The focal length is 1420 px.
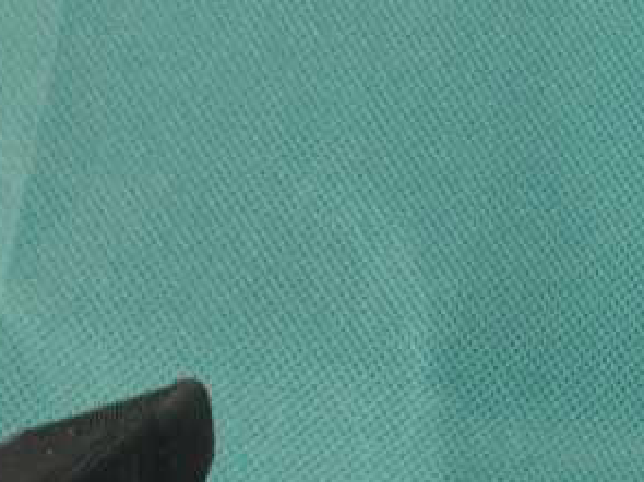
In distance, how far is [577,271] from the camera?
0.758 ft

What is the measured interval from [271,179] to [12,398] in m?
0.053

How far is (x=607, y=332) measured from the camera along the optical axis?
0.754 feet

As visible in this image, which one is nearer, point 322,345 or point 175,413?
point 175,413

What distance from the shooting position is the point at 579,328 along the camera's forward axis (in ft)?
0.753

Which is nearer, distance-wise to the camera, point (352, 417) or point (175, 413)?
point (175, 413)

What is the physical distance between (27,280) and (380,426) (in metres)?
0.059

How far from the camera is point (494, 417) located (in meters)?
0.226

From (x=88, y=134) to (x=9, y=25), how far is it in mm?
21

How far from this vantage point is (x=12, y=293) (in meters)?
0.224

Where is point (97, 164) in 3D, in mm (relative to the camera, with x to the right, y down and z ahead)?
(-35, -12, 228)

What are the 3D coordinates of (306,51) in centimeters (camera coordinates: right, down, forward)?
(-0.2, -3.0, 23.4)

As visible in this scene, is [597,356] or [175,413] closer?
[175,413]

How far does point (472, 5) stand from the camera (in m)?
0.237

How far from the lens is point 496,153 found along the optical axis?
0.765 ft

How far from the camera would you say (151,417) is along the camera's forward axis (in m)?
0.136

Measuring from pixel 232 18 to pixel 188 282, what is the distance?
43 mm

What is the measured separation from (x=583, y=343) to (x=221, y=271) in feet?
0.196

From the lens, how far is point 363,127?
23.2 centimetres

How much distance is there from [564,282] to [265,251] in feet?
0.160

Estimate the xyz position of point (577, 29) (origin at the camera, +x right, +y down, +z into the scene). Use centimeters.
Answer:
(4.3, -3.5, 23.8)
